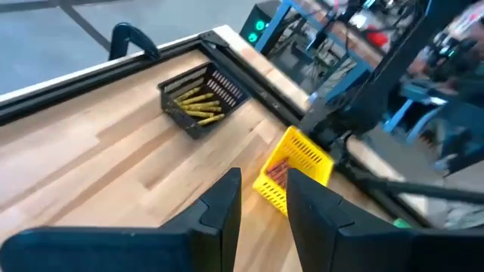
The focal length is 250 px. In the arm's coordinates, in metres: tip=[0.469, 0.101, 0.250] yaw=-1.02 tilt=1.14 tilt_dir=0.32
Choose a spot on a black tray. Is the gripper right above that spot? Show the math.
Black tray: at (201, 98)
Spot straight below the gripper: below the image
Error right in the image ≈ 0.010 m
Error up in the image ≈ 0.322 m
Image right, in the arm's axes = (cos(yaw), sin(yaw)) = (cos(-1.02), sin(-1.02)) = (0.523, -0.852)
Image up, in the arm's axes = (-sin(yaw), cos(yaw)) = (0.852, 0.523)
Move = error right × image right + error up × image up = 0.010 × (0.523, -0.852) + 0.322 × (0.852, 0.523) = (0.280, 0.160) m
Target = tip + move = (0.469, 0.101) + (0.280, 0.160) = (0.749, 0.261) m
Distance to move = √(0.280² + 0.160²) = 0.322 m
Lined up (within 0.02 m)? 0.322 ≥ 0.02, so no
